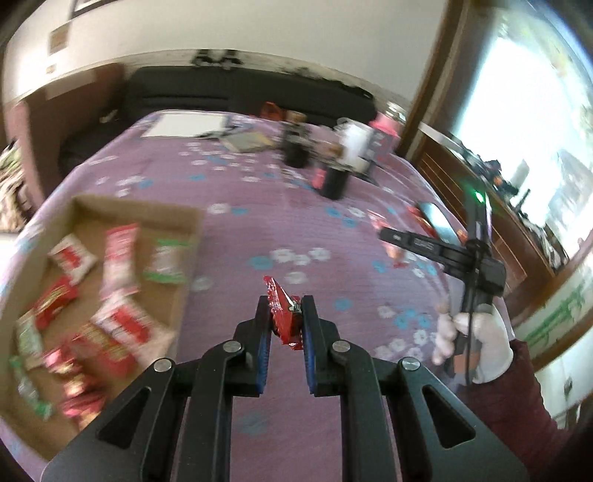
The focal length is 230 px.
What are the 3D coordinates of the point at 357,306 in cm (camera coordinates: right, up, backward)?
(8.3, -7.3, -25.0)

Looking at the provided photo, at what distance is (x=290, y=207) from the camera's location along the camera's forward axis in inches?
13.56

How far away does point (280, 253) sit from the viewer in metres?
0.280

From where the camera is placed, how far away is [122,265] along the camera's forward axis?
0.187m

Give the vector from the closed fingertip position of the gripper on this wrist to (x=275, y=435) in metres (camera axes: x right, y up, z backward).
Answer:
(-0.008, -0.122, -0.007)

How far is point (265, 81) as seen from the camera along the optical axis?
120.0 cm

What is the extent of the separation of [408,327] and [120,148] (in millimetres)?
605

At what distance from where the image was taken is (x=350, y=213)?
1.225 ft

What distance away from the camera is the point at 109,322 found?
148 mm

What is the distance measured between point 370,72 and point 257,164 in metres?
1.608

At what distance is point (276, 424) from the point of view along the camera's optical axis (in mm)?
145

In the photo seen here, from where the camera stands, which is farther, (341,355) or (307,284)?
(307,284)

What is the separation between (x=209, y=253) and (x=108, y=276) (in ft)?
0.396

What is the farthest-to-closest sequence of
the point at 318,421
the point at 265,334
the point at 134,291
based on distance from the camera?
the point at 134,291 → the point at 318,421 → the point at 265,334

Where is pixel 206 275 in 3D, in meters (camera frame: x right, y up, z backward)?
(-0.084, -0.034, -0.233)

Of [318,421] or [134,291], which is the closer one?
[318,421]

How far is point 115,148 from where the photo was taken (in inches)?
14.10

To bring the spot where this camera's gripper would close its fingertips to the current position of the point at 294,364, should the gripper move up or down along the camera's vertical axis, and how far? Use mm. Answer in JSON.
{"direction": "down", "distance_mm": 75}

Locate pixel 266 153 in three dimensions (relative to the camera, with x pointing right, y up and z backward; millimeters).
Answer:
(-41, 195, -467)

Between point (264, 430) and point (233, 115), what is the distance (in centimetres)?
70.9

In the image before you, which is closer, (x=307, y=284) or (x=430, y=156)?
(x=307, y=284)

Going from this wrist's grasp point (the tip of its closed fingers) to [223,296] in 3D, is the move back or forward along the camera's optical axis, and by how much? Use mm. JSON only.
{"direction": "forward", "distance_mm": 91}

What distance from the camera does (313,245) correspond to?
0.303 meters

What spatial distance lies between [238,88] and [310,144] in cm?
115.1

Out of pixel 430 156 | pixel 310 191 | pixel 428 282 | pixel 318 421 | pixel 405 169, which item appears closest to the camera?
pixel 318 421

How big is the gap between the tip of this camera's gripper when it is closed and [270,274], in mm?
125

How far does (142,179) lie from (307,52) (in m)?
1.571
